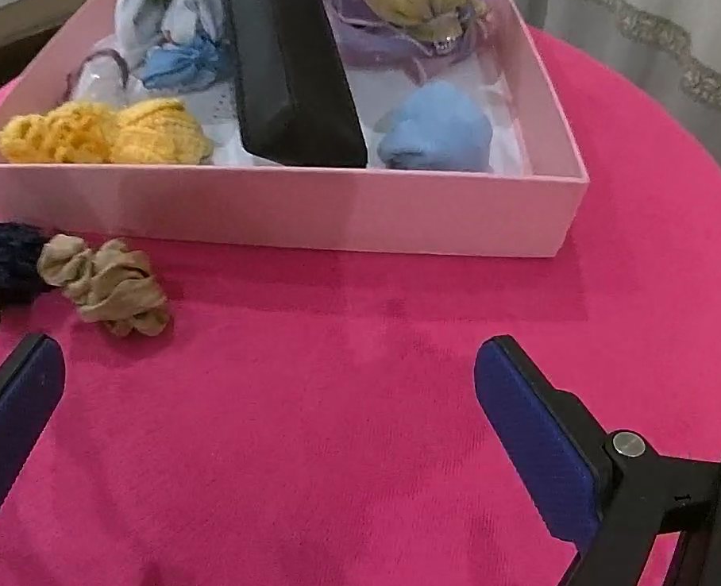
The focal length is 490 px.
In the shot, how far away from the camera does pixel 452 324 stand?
0.185m

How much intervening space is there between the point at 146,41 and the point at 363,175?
16.3 cm

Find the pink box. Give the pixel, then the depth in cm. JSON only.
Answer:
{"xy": [272, 205], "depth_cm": 17.9}

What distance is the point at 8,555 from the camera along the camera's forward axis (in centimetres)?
12.8

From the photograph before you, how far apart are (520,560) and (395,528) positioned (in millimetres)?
45

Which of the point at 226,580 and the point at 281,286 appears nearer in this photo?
the point at 226,580

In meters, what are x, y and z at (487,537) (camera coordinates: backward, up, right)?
(-0.145, -0.082, 0.045)

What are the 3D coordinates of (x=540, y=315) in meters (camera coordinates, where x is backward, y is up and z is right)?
(-0.187, -0.011, 0.072)

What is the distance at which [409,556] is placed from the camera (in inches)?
5.61

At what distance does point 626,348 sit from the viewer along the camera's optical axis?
179 mm

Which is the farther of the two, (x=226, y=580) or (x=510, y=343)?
(x=226, y=580)

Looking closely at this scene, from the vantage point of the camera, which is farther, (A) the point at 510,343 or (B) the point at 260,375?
(B) the point at 260,375

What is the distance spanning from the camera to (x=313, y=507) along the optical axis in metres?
0.150

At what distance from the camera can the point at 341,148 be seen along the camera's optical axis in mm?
195

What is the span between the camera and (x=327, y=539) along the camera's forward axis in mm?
145

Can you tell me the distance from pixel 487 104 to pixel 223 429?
0.688 ft

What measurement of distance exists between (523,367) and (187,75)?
224mm

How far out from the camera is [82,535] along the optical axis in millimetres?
137
